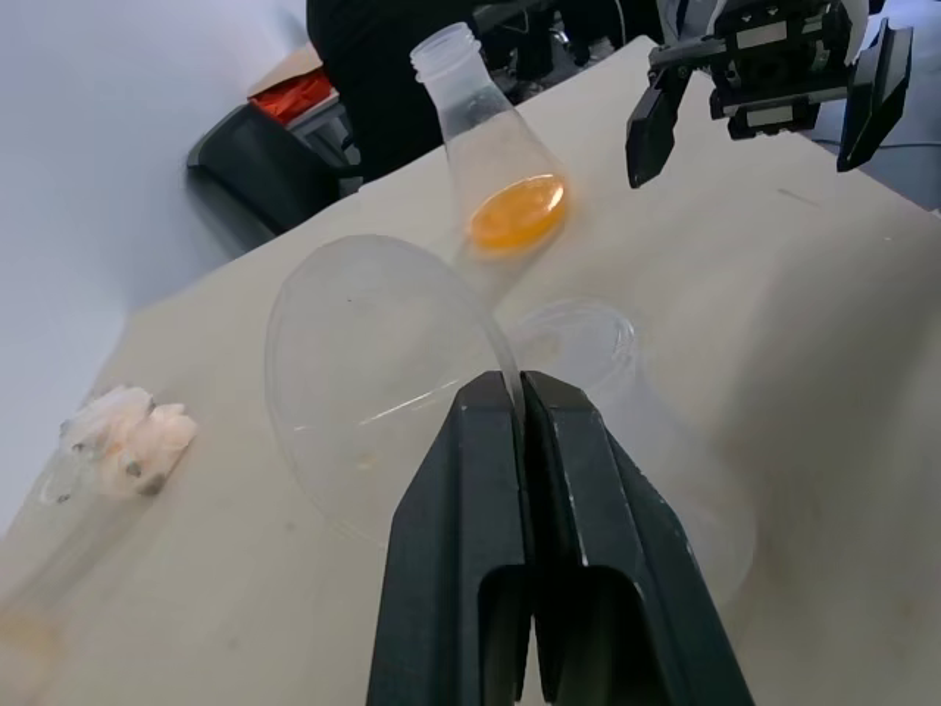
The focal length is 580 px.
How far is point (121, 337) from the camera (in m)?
0.83
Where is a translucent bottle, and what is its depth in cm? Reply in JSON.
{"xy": [510, 187], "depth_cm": 49.2}
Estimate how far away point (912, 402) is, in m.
0.25
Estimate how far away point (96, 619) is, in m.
0.42
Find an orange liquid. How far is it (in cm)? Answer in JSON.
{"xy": [521, 214], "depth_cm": 48.3}
